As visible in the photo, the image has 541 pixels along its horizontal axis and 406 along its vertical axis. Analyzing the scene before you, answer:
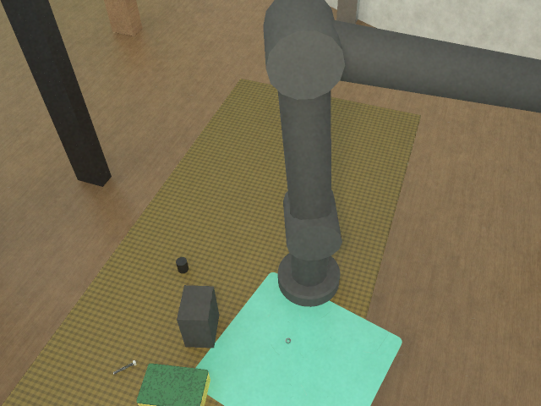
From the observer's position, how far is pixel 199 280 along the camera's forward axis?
3.360 feet

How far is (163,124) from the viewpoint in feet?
9.030

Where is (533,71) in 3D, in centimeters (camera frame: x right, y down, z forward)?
(35.3, -17.6, 65.9)

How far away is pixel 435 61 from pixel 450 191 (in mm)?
1850

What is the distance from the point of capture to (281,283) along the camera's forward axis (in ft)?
3.198

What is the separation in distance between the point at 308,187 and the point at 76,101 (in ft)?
5.385

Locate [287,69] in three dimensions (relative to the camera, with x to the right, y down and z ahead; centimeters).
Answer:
(2.1, -15.8, 59.7)

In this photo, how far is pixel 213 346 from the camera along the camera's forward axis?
0.916m

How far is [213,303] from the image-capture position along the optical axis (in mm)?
899

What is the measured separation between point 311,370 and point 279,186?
461mm

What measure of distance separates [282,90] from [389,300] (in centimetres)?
151.5

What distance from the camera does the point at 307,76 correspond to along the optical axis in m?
0.604

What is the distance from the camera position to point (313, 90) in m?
0.620

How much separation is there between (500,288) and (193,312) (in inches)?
61.10

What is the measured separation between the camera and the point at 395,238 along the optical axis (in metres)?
2.174

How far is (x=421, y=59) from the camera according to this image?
62.5cm

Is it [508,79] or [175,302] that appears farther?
[175,302]

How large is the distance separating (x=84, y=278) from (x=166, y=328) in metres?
1.263

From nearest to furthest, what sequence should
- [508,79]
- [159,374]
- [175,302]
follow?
[508,79]
[159,374]
[175,302]

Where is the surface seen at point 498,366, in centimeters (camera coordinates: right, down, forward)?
(81.5, 58.6, 176.6)

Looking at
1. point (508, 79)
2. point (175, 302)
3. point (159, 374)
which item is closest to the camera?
point (508, 79)
